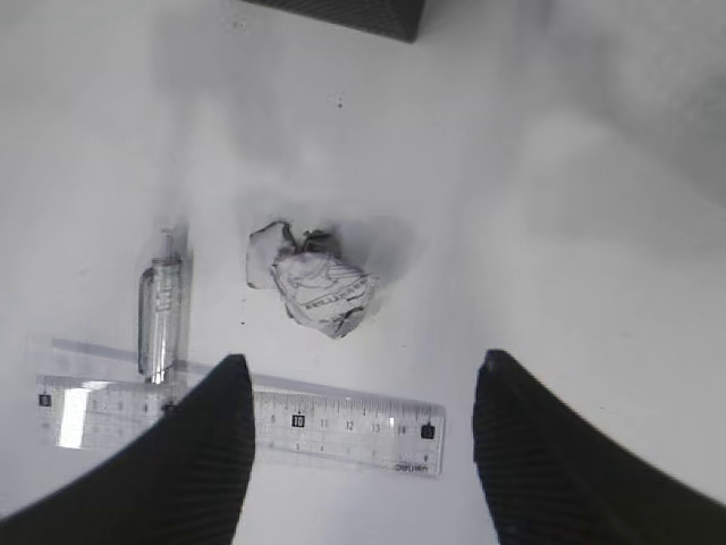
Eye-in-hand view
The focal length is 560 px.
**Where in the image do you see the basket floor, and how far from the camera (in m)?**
I don't see any basket floor in this image.

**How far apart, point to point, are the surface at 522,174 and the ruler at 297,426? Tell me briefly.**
Close to 0.129 m.

